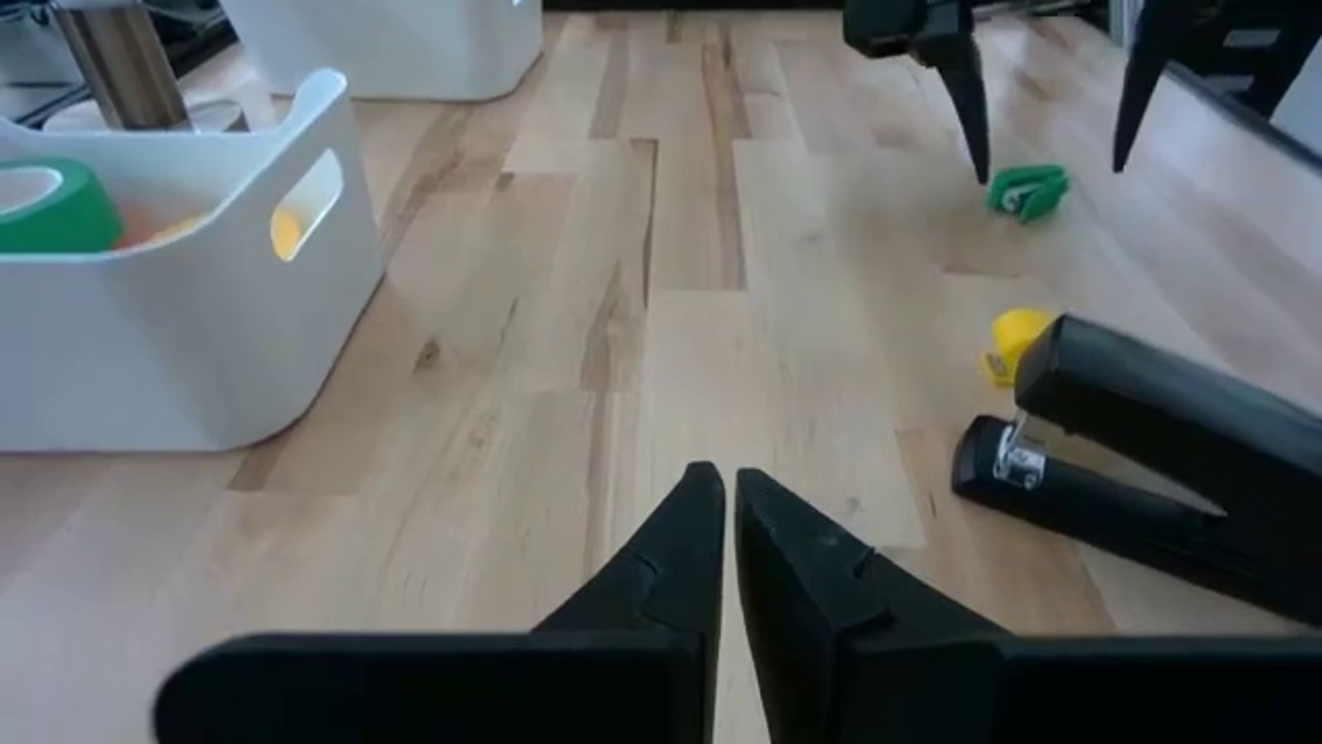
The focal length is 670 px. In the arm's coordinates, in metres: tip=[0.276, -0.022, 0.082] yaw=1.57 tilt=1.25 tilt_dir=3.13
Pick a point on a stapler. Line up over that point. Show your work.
Stapler: pixel (1153, 457)
Going straight down, the gripper lands at: (706, 724)
Gap right in the picture: about 0.120 m
Gap up in the picture: about 0.051 m
Picture right, in the arm's axes = (cos(yaw), sin(yaw)) = (cos(1.57), sin(1.57)) = (0.001, 1.000)
Picture up, in the arm's axes = (-sin(yaw), cos(yaw)) = (-1.000, 0.001)
Move = gap right * picture right + gap up * picture up = 0.120 * (0.001, 1.000) + 0.051 * (-1.000, 0.001) = (-0.051, 0.120) m
Target = tip + move = (0.276, -0.022) + (-0.051, 0.120) = (0.225, 0.098) m
Length of the move = sqrt((-0.051)^2 + 0.120^2) = 0.130 m
Already lined up (within 0.02 m)? 0.130 >= 0.02, so no
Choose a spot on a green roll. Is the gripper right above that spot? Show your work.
Green roll: pixel (56, 207)
Going straight down, the gripper lands at: (706, 724)
Gap right in the picture: about -0.236 m
Gap up in the picture: about 0.159 m
Picture right, in the arm's axes = (cos(yaw), sin(yaw)) = (cos(1.57), sin(1.57)) = (0.001, 1.000)
Picture up, in the arm's axes = (-sin(yaw), cos(yaw)) = (-1.000, 0.001)
Move = gap right * picture right + gap up * picture up = -0.236 * (0.001, 1.000) + 0.159 * (-1.000, 0.001) = (-0.159, -0.236) m
Target = tip + move = (0.276, -0.022) + (-0.159, -0.236) = (0.117, -0.258) m
Length of the move = sqrt((-0.159)^2 + (-0.236)^2) = 0.285 m
Lined up (within 0.02 m)? 0.285 >= 0.02, so no
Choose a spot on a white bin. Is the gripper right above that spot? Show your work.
White bin: pixel (172, 337)
Going straight down, the gripper lands at: (706, 724)
Gap right in the picture: about -0.148 m
Gap up in the picture: about 0.080 m
Picture right, in the arm's axes = (cos(yaw), sin(yaw)) = (cos(1.57), sin(1.57)) = (0.001, 1.000)
Picture up, in the arm's axes = (-sin(yaw), cos(yaw)) = (-1.000, 0.001)
Move = gap right * picture right + gap up * picture up = -0.148 * (0.001, 1.000) + 0.080 * (-1.000, 0.001) = (-0.080, -0.148) m
Target = tip + move = (0.276, -0.022) + (-0.080, -0.148) = (0.196, -0.170) m
Length of the move = sqrt((-0.080)^2 + (-0.148)^2) = 0.168 m
Lined up (within 0.02 m)? 0.168 >= 0.02, so no
